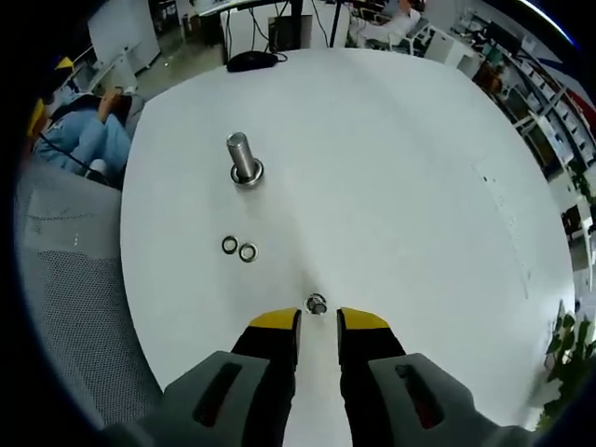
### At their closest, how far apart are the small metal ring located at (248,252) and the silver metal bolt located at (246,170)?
0.059 metres.

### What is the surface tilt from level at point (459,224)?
0°.

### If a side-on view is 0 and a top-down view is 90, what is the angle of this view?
70°.

